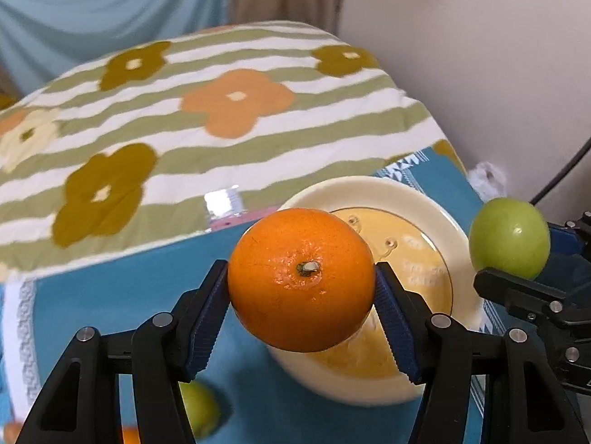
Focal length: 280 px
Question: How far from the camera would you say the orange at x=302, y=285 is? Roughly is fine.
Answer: 3 inches.

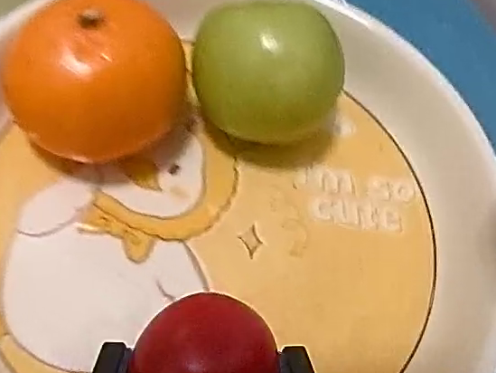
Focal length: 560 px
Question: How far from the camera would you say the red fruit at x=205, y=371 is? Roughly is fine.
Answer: 4 inches.

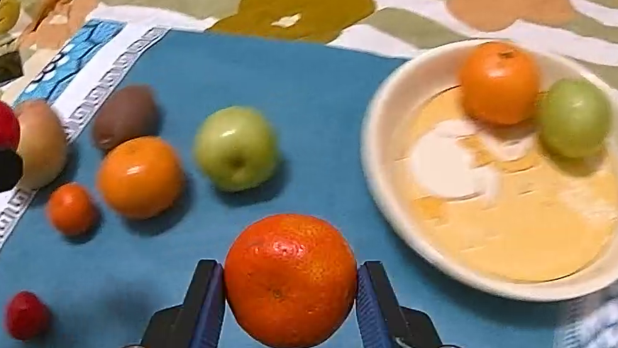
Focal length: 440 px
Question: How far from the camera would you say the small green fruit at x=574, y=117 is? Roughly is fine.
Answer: 9 inches.

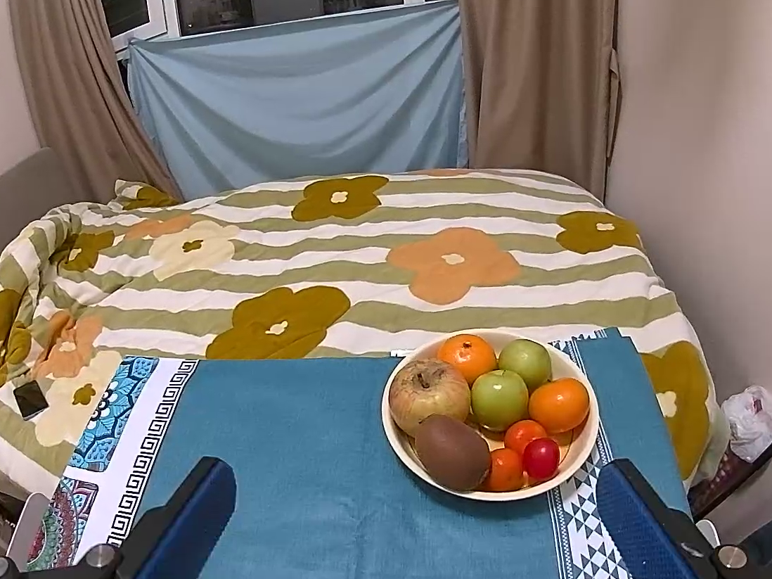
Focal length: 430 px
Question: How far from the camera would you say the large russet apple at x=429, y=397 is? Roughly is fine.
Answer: 14 inches.

